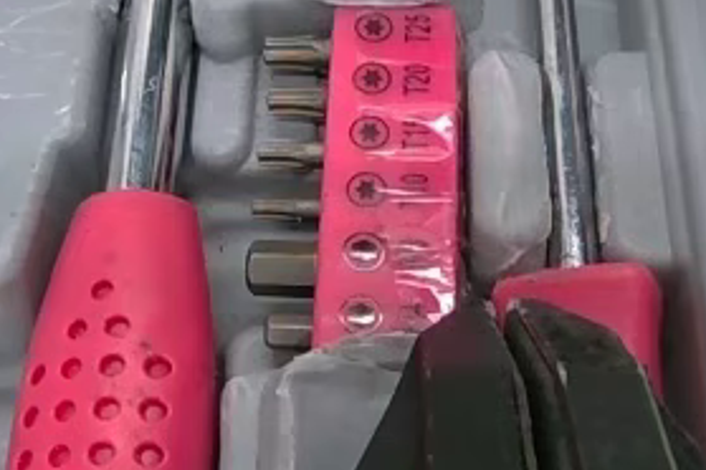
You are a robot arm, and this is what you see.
Question: Let's figure out how wide the pink bit strip seen at <383, 160> is.
Answer: Approx. 0.6 in

Question: Range to the hammer seen at <135, 362>?
Answer: Approx. 4.1 in

